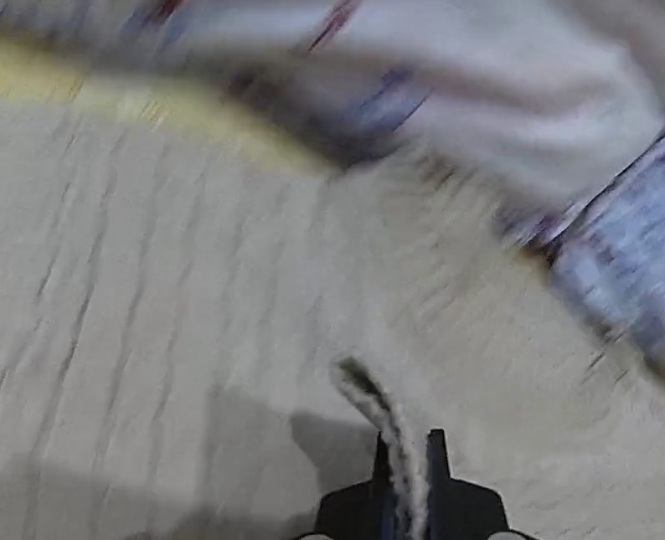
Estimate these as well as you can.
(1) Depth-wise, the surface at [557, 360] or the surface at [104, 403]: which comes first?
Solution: the surface at [104, 403]
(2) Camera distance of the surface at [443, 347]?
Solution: 0.185 m
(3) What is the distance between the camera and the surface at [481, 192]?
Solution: 0.201 m
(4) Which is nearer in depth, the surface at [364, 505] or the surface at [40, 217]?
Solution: the surface at [364, 505]
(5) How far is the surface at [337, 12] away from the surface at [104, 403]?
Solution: 0.134 m
